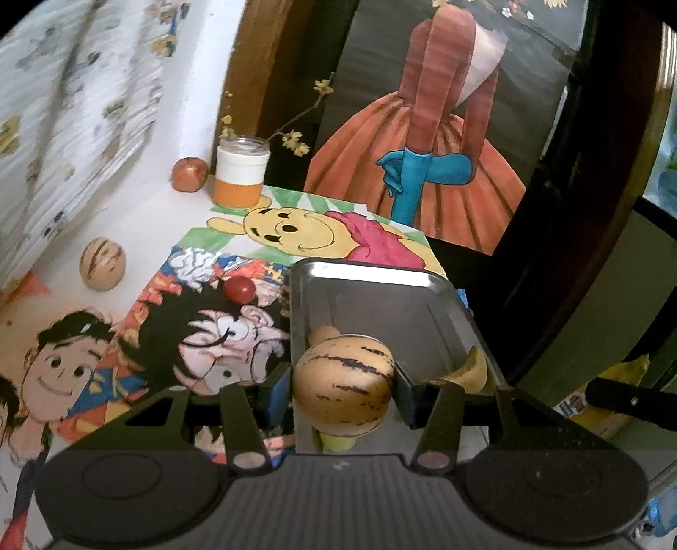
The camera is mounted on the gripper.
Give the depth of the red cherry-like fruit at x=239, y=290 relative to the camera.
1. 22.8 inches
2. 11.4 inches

2.

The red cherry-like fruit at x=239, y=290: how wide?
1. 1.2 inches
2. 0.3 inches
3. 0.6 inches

1.

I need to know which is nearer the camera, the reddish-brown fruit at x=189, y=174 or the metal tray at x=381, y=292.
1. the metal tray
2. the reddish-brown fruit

1.

